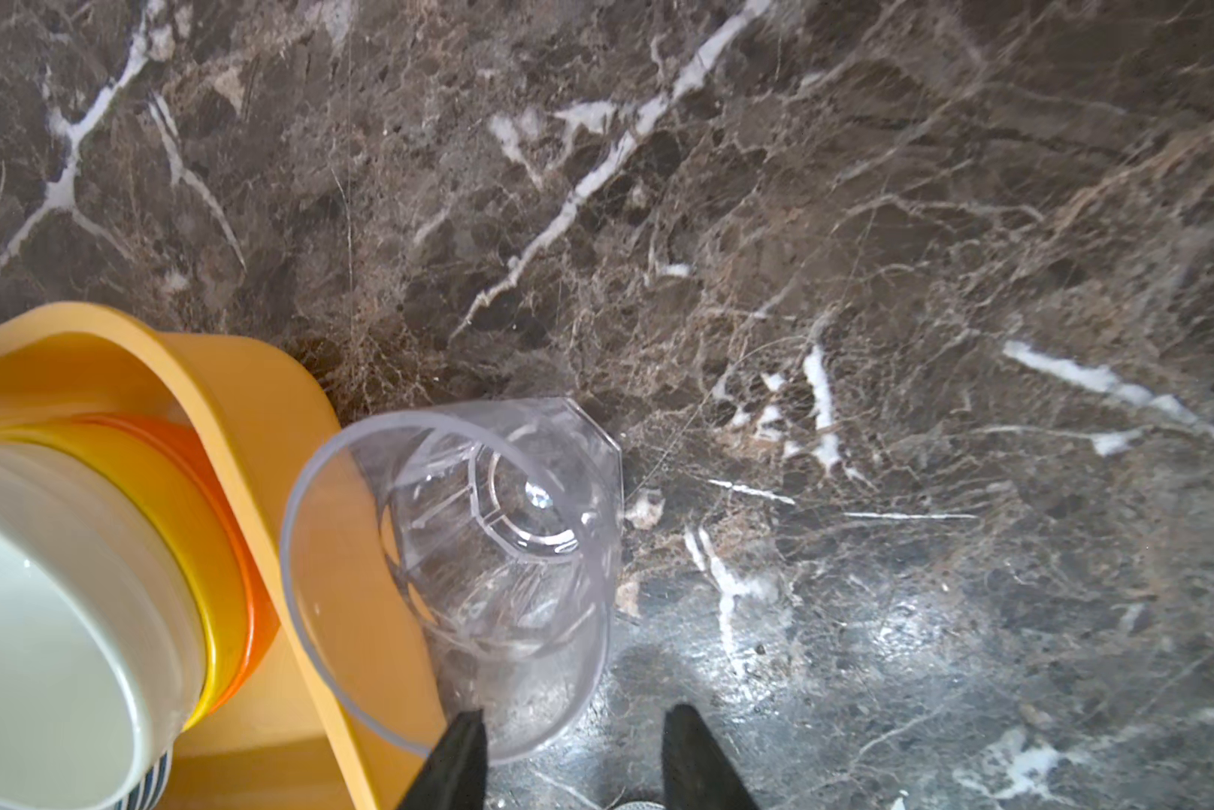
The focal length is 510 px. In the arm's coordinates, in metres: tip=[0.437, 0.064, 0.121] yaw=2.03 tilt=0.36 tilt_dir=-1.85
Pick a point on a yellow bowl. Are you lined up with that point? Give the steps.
Yellow bowl: at (173, 502)
Going straight down, the gripper lands at: (647, 522)
Error right in the image ≈ -0.139 m
Error up in the image ≈ 0.019 m
Image right, in the arm's axes = (cos(yaw), sin(yaw)) = (cos(2.03), sin(2.03)) = (-0.443, 0.896)
Image up, in the arm's axes = (-sin(yaw), cos(yaw)) = (-0.896, -0.443)
Move = error right * image right + error up * image up = -0.139 * (-0.443, 0.896) + 0.019 * (-0.896, -0.443) = (0.045, -0.133) m
New position = tip + move = (0.437, 0.064) + (0.045, -0.133) = (0.482, -0.069) m
Length of the move = sqrt(0.045^2 + (-0.133)^2) = 0.140 m
Lined up (within 0.02 m)? 0.140 >= 0.02, so no
